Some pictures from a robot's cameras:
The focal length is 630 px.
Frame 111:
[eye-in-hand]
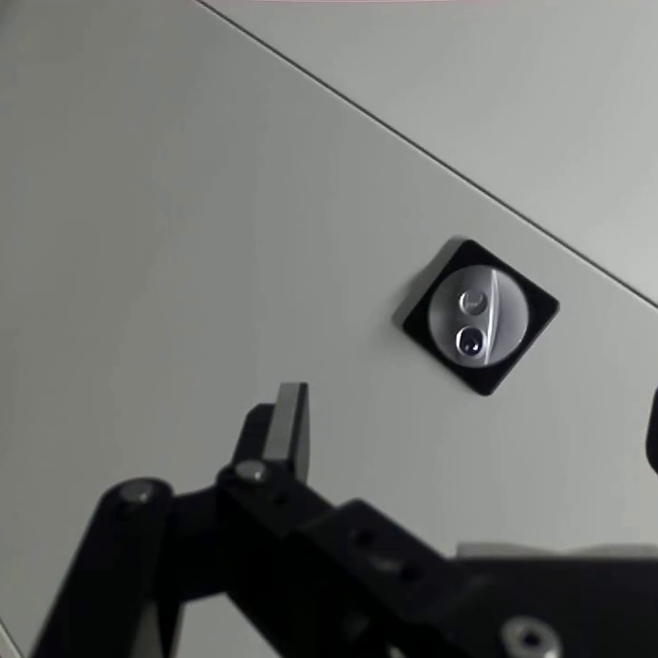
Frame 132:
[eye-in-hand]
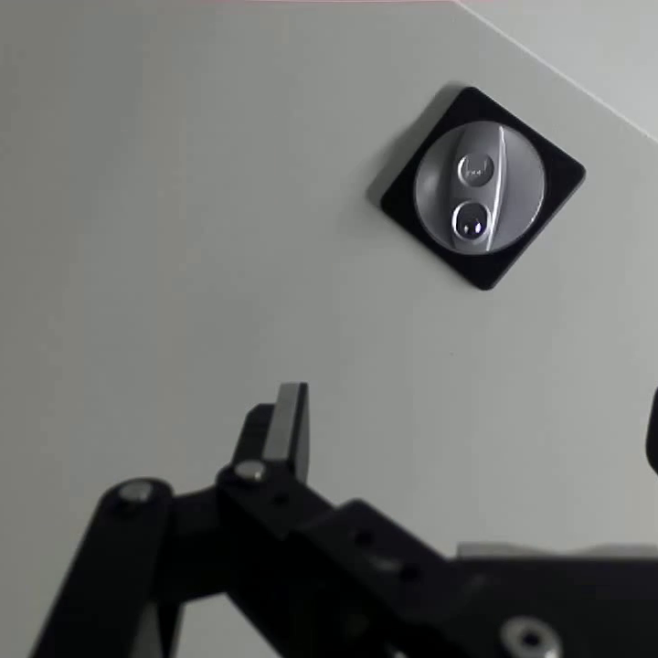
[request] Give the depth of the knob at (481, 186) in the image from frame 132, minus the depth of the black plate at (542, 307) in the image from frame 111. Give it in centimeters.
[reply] -9cm.
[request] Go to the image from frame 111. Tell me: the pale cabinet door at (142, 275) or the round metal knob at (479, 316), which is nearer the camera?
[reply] The round metal knob.
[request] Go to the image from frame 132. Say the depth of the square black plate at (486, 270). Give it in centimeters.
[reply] 39cm.
